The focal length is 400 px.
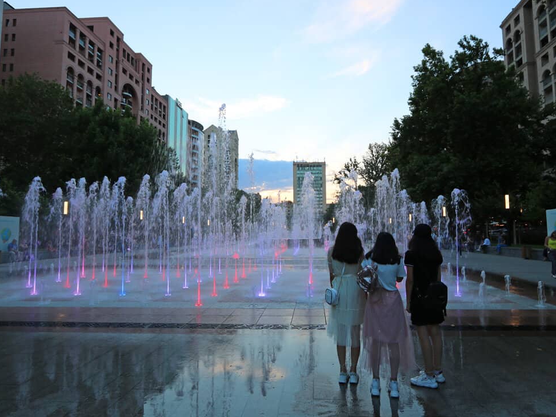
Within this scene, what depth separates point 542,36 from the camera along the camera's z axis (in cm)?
5831

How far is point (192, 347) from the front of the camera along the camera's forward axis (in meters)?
5.63

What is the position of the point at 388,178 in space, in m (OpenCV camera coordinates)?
(11.71, -3.17, 42.16)

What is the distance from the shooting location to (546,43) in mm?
57734

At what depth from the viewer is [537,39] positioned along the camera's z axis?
2346 inches

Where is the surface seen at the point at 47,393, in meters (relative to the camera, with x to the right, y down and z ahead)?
(-2.23, 1.80, 4.00)

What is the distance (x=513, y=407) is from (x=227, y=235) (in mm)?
48086

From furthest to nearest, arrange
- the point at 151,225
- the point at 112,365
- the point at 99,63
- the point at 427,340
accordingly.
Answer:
1. the point at 99,63
2. the point at 151,225
3. the point at 112,365
4. the point at 427,340

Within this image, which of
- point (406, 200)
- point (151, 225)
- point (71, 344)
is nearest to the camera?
point (71, 344)

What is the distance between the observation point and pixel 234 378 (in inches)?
171

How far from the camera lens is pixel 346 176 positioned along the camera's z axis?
49.3m

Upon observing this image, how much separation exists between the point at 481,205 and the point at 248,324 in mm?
24888

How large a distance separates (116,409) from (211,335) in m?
2.75

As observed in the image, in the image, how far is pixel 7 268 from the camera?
63.6 ft

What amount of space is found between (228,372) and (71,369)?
1844mm

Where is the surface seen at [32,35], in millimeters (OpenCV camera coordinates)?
(-34010, -24051, 57322)

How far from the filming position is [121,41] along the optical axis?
71700mm

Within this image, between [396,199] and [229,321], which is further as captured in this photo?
[396,199]

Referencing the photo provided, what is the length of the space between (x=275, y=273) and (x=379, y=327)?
12252 millimetres

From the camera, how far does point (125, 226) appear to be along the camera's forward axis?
40.0 meters

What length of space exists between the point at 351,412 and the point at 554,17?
70.0 metres

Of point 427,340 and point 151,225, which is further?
point 151,225

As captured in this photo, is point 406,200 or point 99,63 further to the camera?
point 99,63
